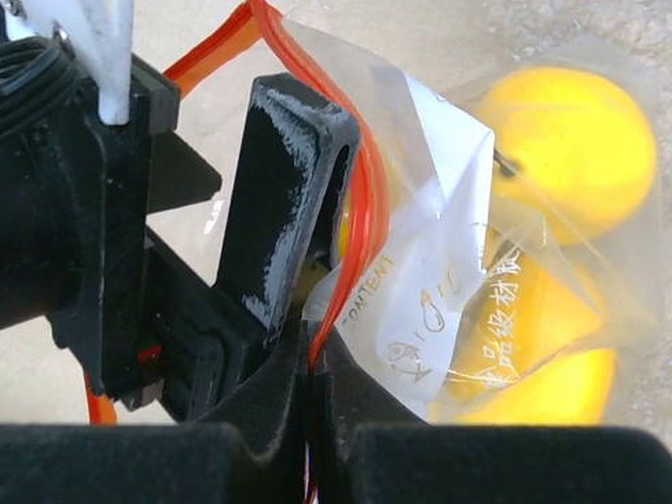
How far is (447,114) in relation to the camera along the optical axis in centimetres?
14.2

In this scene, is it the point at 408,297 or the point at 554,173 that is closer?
the point at 408,297

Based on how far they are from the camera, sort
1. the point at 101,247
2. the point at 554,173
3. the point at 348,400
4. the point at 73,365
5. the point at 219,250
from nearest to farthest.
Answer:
the point at 348,400 < the point at 101,247 < the point at 554,173 < the point at 219,250 < the point at 73,365

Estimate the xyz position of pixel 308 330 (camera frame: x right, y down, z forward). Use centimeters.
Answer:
(-0.7, 1.9, 13.0)

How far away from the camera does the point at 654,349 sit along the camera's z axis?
27.0 cm

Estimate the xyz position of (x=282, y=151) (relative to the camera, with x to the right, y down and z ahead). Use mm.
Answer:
(-10, -18, 100)

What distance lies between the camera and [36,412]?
339 millimetres

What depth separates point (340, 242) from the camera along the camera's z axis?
0.428 feet

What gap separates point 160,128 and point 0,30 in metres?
0.048

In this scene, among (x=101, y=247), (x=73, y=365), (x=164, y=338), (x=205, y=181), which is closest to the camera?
(x=101, y=247)

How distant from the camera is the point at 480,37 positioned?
27.0 cm

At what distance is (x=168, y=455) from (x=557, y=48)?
0.281 meters

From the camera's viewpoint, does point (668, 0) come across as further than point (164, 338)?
Yes

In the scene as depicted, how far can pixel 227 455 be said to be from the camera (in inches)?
1.34

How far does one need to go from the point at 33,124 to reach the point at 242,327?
5.8cm

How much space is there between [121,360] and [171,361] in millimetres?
12

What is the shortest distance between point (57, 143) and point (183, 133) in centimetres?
20.0

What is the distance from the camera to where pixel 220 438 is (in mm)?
34

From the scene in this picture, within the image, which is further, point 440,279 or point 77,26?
point 440,279

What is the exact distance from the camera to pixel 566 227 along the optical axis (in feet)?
0.687

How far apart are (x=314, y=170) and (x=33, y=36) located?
0.060 meters

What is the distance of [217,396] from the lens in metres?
0.128

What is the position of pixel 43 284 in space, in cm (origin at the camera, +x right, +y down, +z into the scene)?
(-6.5, 0.7, 11.7)
